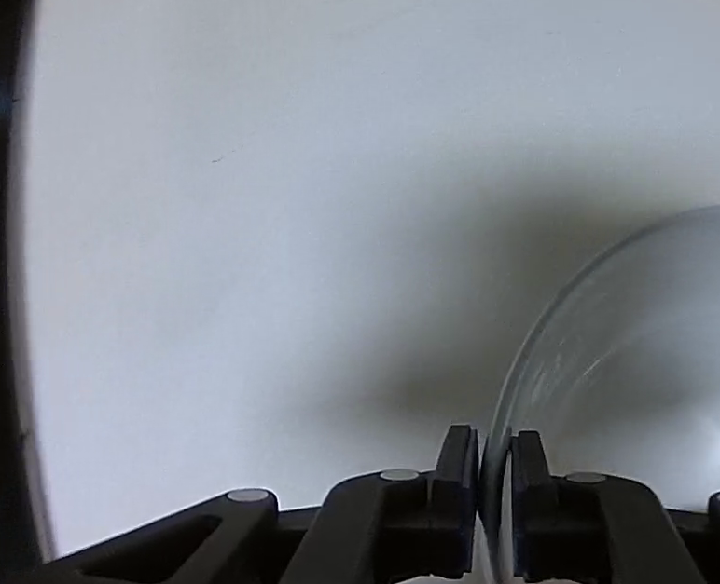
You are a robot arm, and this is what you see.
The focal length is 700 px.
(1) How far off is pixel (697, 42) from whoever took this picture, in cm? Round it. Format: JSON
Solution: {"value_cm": 30}
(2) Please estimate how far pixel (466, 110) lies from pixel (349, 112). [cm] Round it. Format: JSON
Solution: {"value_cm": 5}
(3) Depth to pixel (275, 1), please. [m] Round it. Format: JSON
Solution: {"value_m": 0.30}
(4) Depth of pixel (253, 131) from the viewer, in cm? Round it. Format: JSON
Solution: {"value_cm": 27}
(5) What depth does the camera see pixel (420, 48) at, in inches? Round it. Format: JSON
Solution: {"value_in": 11}
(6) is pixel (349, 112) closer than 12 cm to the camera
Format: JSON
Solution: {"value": false}
